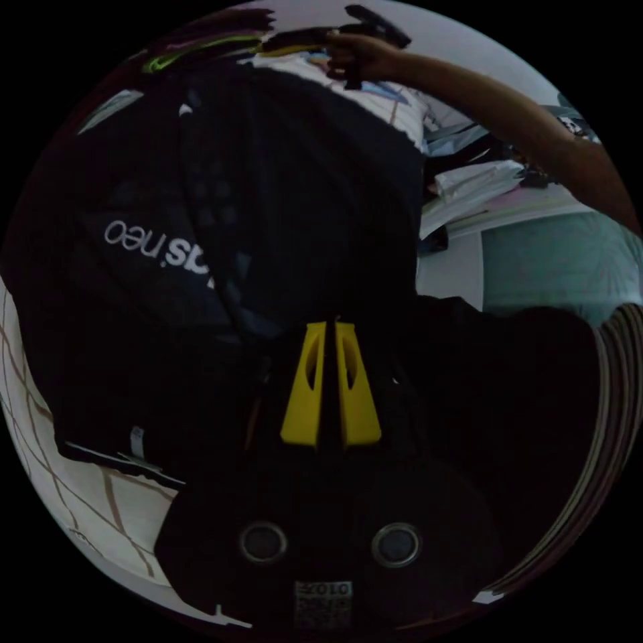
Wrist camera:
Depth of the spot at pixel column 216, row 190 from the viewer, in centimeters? 17.4 centimeters.
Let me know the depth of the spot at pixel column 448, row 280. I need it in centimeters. 139.0 centimeters.
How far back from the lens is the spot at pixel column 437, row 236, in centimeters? 131.2 centimeters.
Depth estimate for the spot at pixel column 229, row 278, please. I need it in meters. 0.195 meters.
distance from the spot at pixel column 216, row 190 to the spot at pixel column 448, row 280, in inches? 68.1 inches.
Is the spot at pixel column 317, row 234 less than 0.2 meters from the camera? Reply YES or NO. NO.
